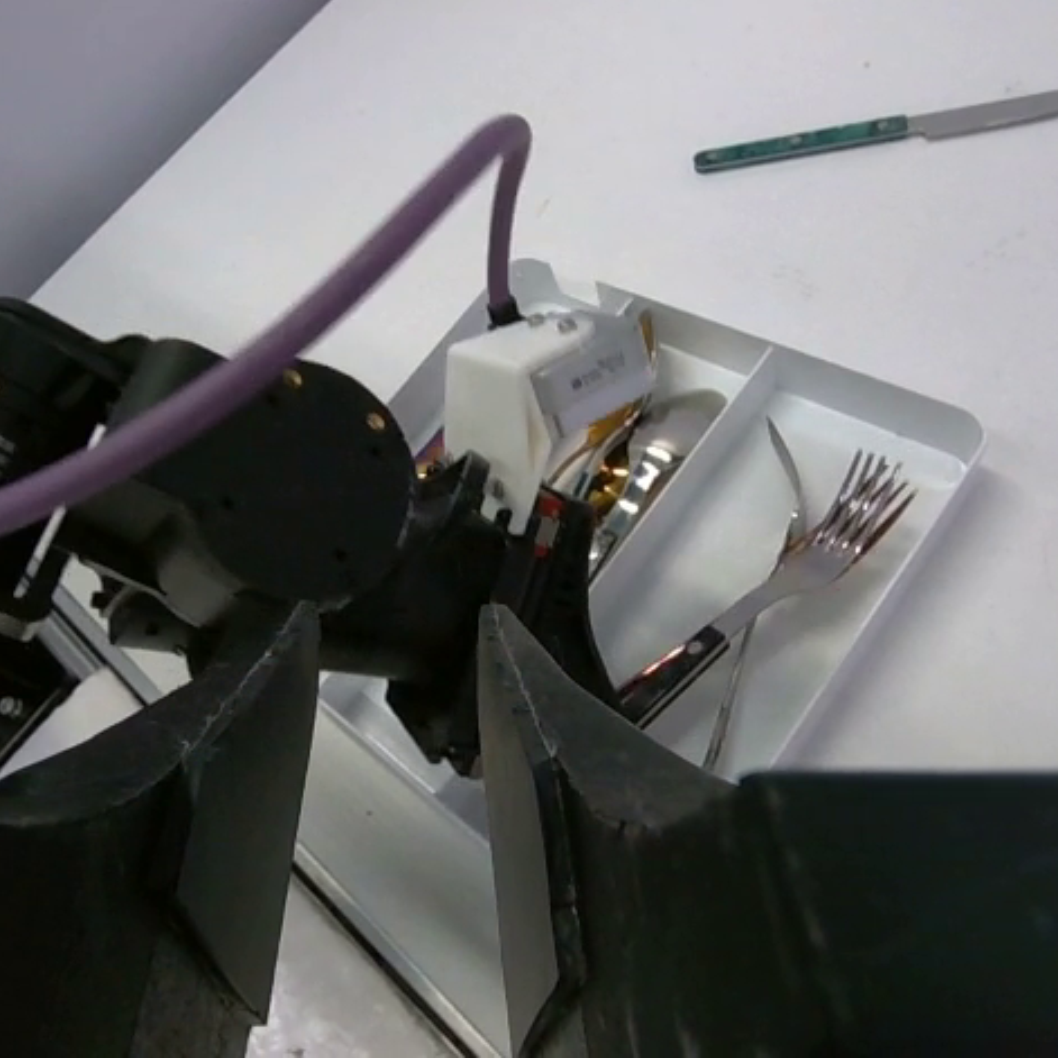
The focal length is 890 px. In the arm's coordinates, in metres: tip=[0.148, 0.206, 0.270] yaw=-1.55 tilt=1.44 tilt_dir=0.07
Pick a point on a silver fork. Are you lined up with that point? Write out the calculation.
Silver fork: at (870, 502)
Going straight down, the gripper lands at: (656, 879)
Gap right in the picture ≈ 0.112 m
Gap up in the picture ≈ 0.140 m
Picture right, in the arm's axes = (cos(yaw), sin(yaw)) = (cos(-1.55), sin(-1.55)) = (0.021, -1.000)
Picture up, in the arm's axes = (-sin(yaw), cos(yaw)) = (1.000, 0.021)
Move = gap right × picture right + gap up × picture up = 0.112 × (0.021, -1.000) + 0.140 × (1.000, 0.021) = (0.142, -0.109) m
New position = tip + move = (0.148, 0.206) + (0.142, -0.109) = (0.290, 0.097) m
Distance to move = √(0.142² + (-0.109)²) = 0.179 m
Lined up (within 0.02 m)? 0.179 ≥ 0.02, so no
